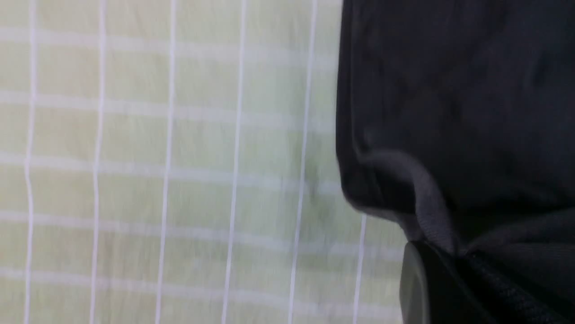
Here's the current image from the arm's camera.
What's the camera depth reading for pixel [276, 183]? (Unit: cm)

28.8 centimetres.

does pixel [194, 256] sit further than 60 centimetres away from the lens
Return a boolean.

False

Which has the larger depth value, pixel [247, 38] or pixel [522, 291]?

Pixel [247, 38].

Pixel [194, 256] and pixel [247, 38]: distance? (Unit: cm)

15.9 centimetres.

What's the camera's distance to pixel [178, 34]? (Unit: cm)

28.0 centimetres.

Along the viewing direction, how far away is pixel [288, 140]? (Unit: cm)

28.5 centimetres.

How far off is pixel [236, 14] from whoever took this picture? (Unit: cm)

27.8 centimetres.

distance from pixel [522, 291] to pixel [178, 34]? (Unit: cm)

25.7 centimetres.

